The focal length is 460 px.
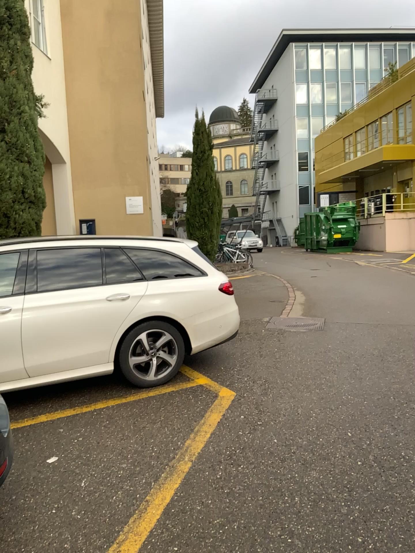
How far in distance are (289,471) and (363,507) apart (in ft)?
1.65

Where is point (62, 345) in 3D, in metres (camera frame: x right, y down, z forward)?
(-1.27, 0.66, 4.08)

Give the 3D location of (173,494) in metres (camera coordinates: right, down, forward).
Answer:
(-0.20, 1.31, 2.69)

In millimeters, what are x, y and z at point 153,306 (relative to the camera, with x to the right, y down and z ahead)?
(-508, 347, 4418)

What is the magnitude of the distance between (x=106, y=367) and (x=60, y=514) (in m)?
1.79

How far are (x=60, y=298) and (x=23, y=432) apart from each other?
45.1 inches

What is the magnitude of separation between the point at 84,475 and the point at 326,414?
6.28 feet

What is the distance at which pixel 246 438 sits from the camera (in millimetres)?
3352

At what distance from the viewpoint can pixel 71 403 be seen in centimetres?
409

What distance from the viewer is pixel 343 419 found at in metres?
3.63

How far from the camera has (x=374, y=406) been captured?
386 centimetres

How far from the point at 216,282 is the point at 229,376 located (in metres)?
0.98

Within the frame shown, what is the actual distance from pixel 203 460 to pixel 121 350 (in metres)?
1.62

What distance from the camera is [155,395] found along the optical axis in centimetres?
421

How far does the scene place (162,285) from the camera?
15.4 feet

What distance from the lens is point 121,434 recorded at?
348cm

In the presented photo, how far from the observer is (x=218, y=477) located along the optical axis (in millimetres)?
2852

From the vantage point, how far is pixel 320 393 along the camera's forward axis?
4.15 metres
